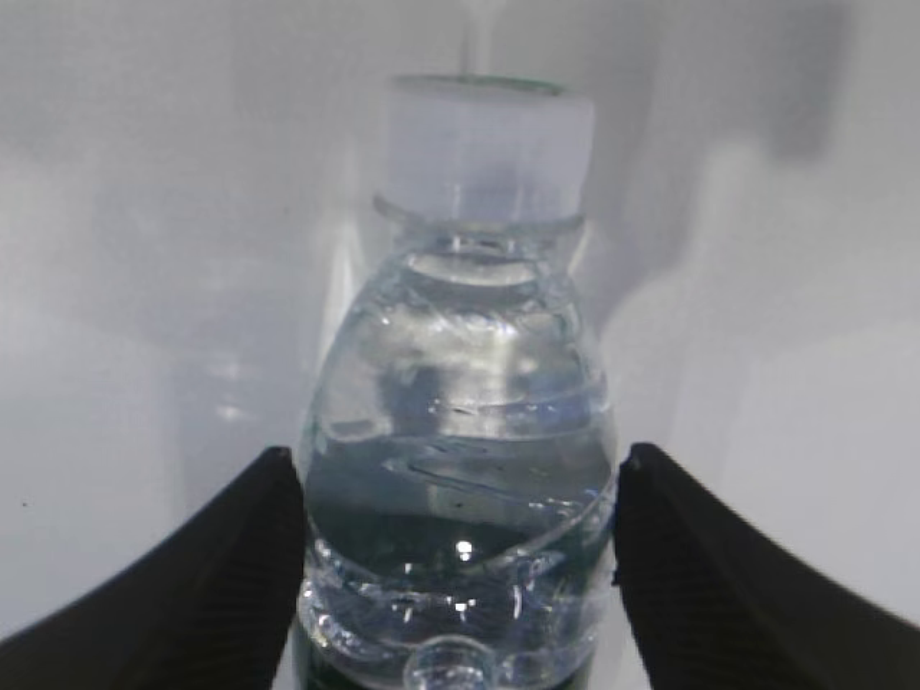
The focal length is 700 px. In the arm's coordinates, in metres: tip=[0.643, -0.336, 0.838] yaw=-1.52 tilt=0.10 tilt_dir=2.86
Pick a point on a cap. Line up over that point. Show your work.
Cap: at (486, 138)
Spot straight below the gripper: (456, 464)
Error right in the picture: about 0.005 m
Error up in the picture: about 0.047 m
Picture right, in the arm's axes = (cos(yaw), sin(yaw)) = (cos(-1.52), sin(-1.52)) = (0.051, -0.999)
Picture up, in the arm's axes = (-sin(yaw), cos(yaw)) = (0.999, 0.051)
Move = error right * picture right + error up * picture up = 0.005 * (0.051, -0.999) + 0.047 * (0.999, 0.051) = (0.047, -0.003) m
Target = tip + move = (0.643, -0.336) + (0.047, -0.003) = (0.690, -0.339) m
Length of the move = sqrt(0.047^2 + (-0.003)^2) = 0.047 m
Lined up before moving (within 0.02 m)? 0.047 >= 0.02, so no
